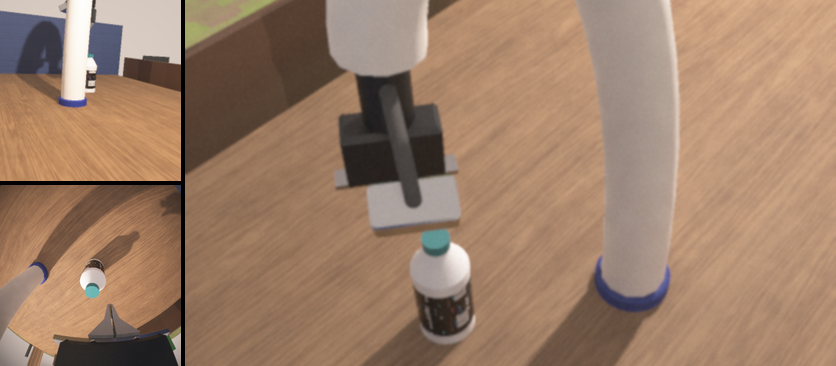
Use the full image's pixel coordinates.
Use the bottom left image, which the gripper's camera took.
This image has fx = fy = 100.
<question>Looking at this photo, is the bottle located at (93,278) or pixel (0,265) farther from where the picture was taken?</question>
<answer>Pixel (0,265)</answer>
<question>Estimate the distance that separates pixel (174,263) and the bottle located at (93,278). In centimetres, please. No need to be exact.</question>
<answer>37 centimetres</answer>
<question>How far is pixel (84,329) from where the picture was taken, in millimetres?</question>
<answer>483 millimetres</answer>
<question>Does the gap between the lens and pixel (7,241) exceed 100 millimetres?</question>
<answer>Yes</answer>
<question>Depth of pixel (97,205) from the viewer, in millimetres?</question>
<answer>244 millimetres</answer>
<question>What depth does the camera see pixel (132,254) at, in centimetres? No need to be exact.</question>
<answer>30 centimetres</answer>
